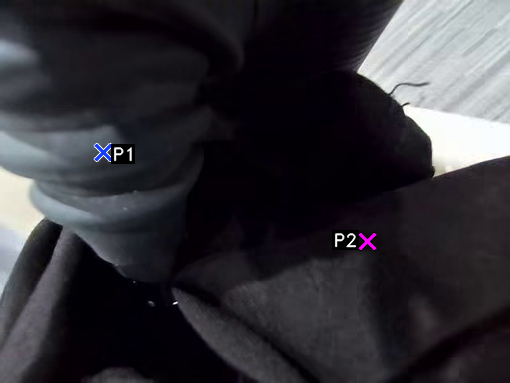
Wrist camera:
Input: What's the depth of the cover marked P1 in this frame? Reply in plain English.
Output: Looks like 4.6 cm.
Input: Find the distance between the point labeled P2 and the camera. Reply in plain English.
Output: That's 8.4 cm.
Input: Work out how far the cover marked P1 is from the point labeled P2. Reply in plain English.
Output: That's roughly 8.2 cm.
